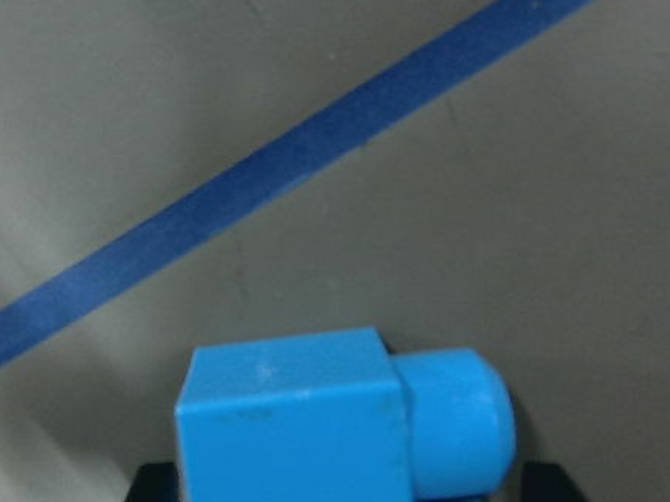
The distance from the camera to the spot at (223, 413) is 12 centimetres.
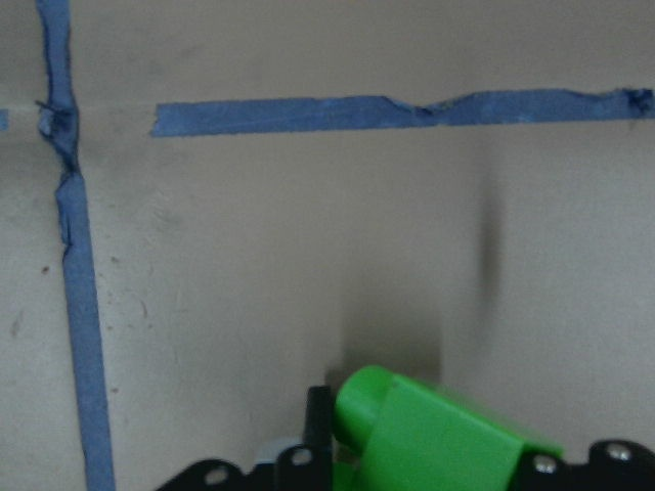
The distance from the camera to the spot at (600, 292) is 15 centimetres.
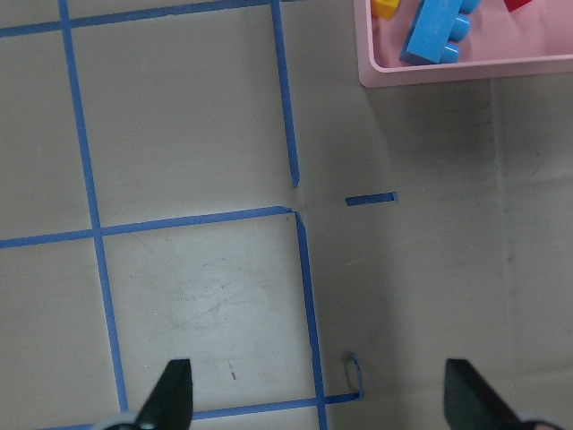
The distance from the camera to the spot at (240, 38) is 47 centimetres.
